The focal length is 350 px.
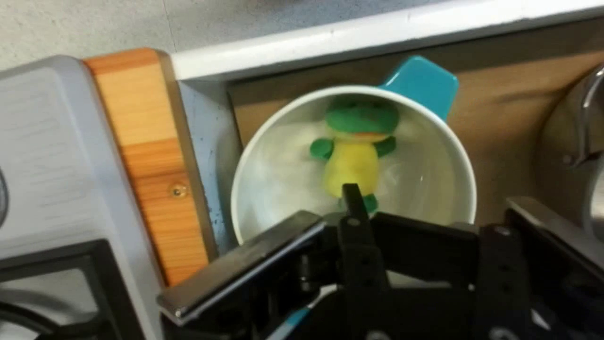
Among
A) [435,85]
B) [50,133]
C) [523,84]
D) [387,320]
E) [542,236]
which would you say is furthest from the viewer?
[523,84]

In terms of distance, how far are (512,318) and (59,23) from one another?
36.43 inches

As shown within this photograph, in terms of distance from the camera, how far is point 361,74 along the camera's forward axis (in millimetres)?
217

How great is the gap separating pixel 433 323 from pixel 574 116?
0.573ft

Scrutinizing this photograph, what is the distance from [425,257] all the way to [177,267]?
0.11 m

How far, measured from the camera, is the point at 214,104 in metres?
0.20

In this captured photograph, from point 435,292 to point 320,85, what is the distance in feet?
0.53

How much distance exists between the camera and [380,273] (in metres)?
0.09

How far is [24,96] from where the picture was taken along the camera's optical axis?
0.455 ft

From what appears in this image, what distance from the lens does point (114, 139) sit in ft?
0.51

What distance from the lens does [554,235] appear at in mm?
106

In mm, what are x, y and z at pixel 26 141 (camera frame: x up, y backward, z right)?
(12, -143, -113)

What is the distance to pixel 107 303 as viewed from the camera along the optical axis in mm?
145

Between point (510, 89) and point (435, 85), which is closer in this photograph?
point (435, 85)

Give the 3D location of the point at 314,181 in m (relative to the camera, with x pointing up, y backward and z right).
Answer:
(-0.007, -0.216, 0.009)

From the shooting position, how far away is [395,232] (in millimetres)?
127

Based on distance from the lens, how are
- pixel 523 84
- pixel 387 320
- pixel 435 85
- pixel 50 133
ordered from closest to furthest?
pixel 387 320 < pixel 50 133 < pixel 435 85 < pixel 523 84

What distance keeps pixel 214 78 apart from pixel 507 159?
0.19 meters

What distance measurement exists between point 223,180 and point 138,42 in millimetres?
661

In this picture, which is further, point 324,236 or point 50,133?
point 50,133

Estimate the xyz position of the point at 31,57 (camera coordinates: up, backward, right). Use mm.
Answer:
(246, -753, -586)

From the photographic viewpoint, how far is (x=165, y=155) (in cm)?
15.4

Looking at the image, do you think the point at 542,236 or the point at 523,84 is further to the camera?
the point at 523,84
